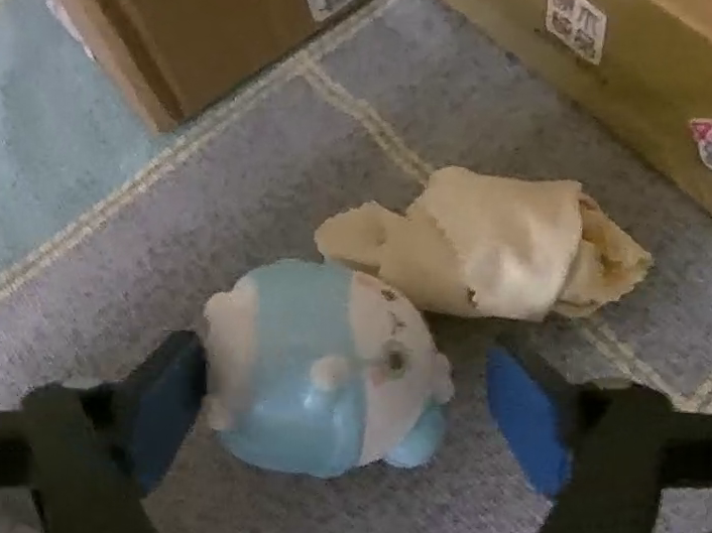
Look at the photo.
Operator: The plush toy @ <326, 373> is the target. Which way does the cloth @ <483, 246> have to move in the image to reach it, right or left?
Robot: left
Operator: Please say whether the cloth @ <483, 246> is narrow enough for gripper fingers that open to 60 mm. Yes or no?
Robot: Yes
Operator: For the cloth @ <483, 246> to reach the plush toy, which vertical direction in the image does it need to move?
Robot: down
